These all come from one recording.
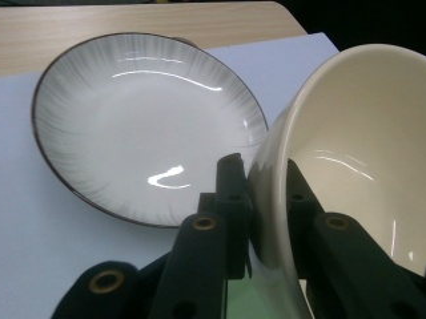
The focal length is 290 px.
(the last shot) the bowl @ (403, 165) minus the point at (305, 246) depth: 0.06 m.
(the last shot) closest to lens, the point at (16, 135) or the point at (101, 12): The point at (16, 135).
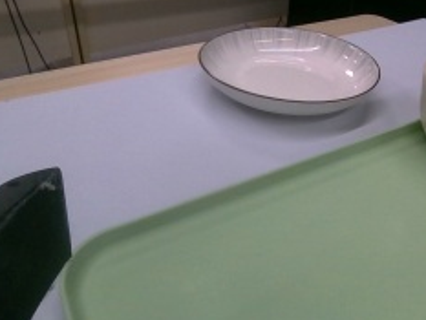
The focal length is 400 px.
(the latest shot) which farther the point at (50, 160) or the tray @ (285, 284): The point at (50, 160).
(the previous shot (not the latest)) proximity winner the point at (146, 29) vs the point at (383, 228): The point at (383, 228).
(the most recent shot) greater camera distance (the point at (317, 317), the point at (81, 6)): The point at (81, 6).
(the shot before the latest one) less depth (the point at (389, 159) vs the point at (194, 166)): The point at (389, 159).
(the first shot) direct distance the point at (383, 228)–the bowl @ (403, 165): 0.03 m.
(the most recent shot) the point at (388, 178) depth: 0.30 m.
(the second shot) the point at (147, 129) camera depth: 0.35 m.
